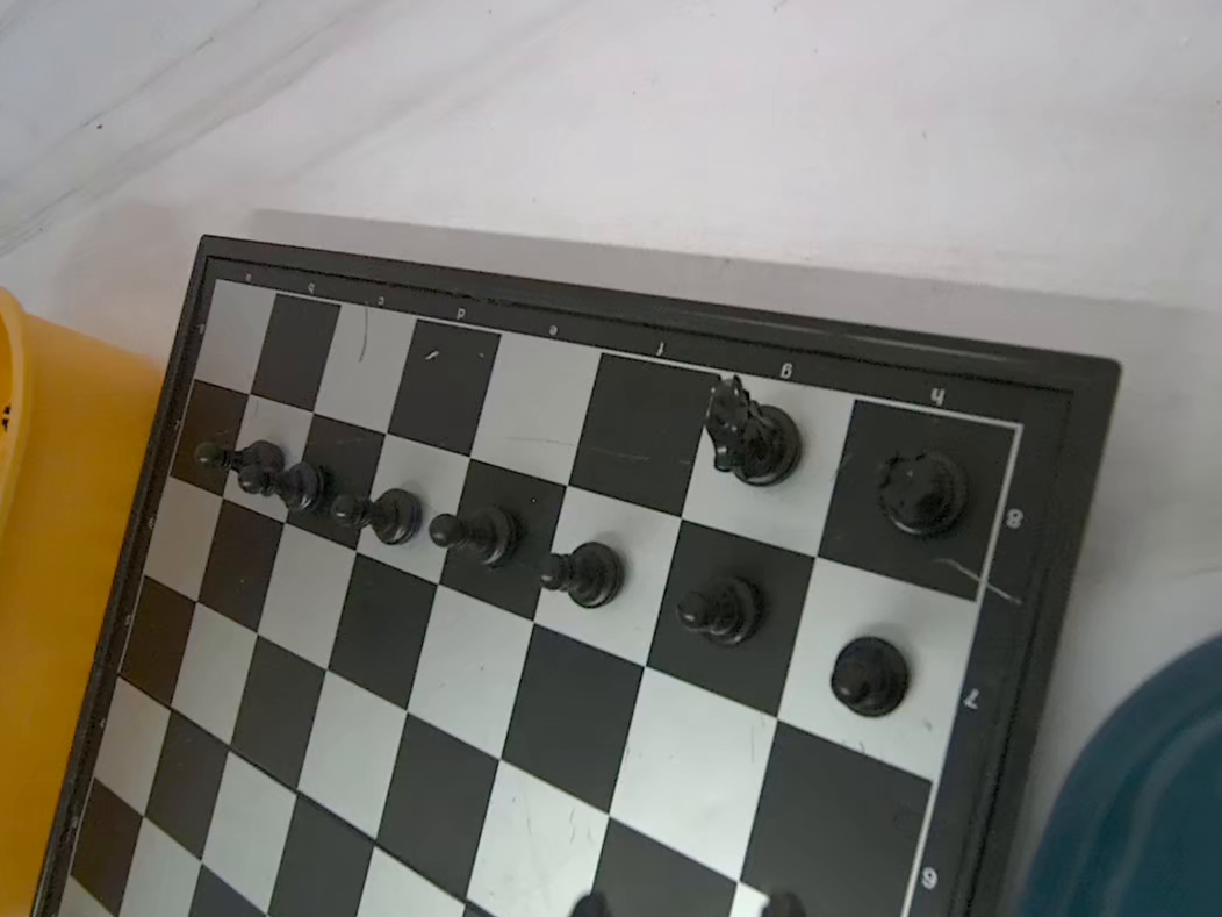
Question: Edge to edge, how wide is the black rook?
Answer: 1.8 centimeters.

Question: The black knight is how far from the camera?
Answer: 17.0 centimeters.

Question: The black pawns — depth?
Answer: 19.2 centimeters.

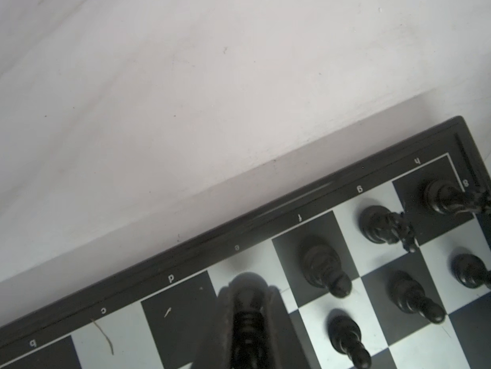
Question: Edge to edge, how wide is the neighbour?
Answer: 1.9 centimeters.

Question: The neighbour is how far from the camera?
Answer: 12.5 centimeters.

